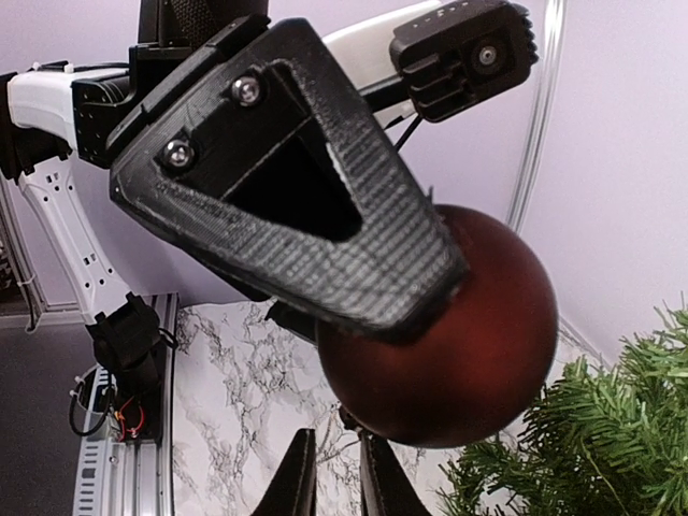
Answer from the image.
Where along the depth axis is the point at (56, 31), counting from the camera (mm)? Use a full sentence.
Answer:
From the viewpoint of this photo, the point at (56, 31) is 380 millimeters away.
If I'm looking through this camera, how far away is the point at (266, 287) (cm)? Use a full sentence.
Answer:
From where the picture was taken, the point at (266, 287) is about 6.2 centimeters away.
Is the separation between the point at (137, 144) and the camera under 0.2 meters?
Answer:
Yes.
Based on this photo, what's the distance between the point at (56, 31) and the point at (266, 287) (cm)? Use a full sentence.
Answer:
The vector from the point at (56, 31) to the point at (266, 287) has a length of 62.4 centimeters.
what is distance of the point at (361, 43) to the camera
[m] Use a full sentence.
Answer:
Relative to the camera, the point at (361, 43) sits at a depth of 0.118 meters.
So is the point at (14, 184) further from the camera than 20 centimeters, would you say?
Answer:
Yes.
